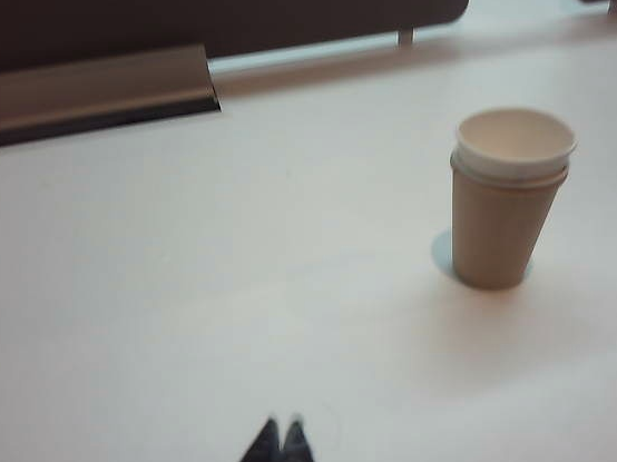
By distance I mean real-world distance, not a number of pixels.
Measured point to point, the spot at pixel (18, 312) and the spot at pixel (539, 315) are 38.7 centimetres apart.
The estimated depth of the spot at pixel (350, 450) from the camera is 28.4 centimetres.
Of the spot at pixel (18, 312) and the spot at pixel (23, 395), the more remote from the camera is the spot at pixel (18, 312).
